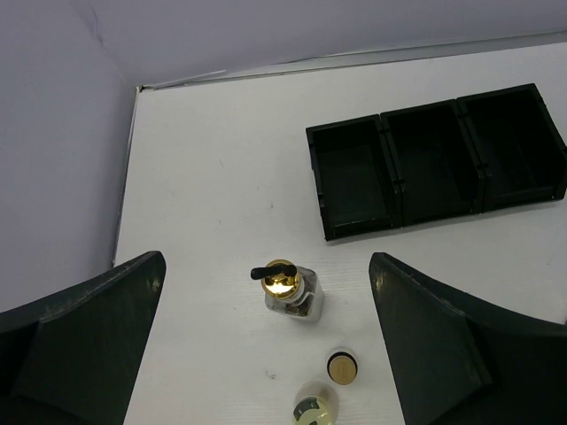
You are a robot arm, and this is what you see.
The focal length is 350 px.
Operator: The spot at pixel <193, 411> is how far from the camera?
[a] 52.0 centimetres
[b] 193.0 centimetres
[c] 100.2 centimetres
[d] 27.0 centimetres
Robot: a
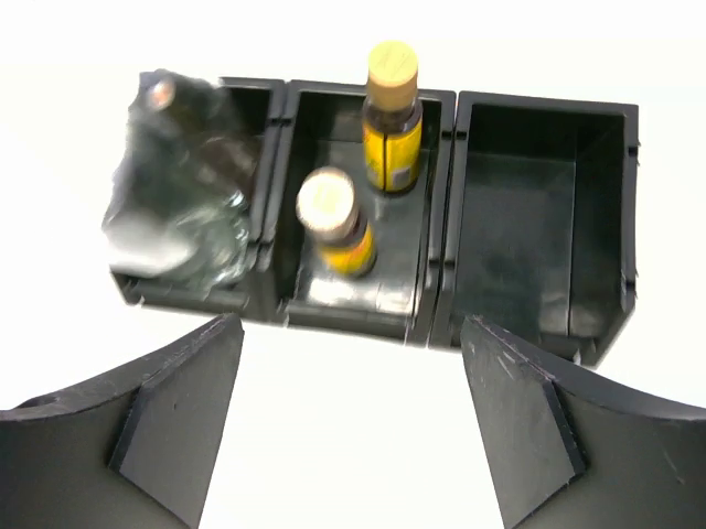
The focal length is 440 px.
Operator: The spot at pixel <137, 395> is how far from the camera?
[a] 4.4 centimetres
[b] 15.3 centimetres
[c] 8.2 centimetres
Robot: c
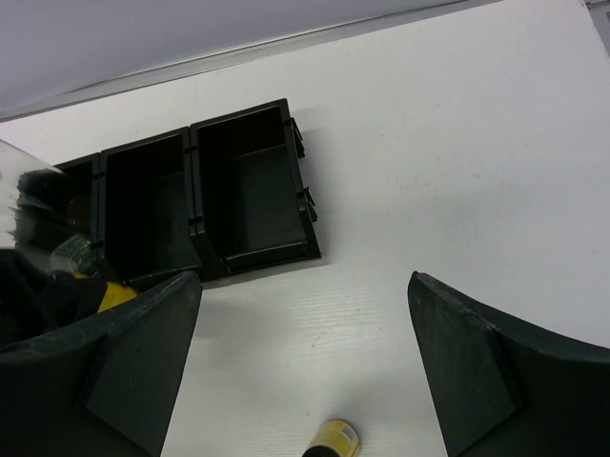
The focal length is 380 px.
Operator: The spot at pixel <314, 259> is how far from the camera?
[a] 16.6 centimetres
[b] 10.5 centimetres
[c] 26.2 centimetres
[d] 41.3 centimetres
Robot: d
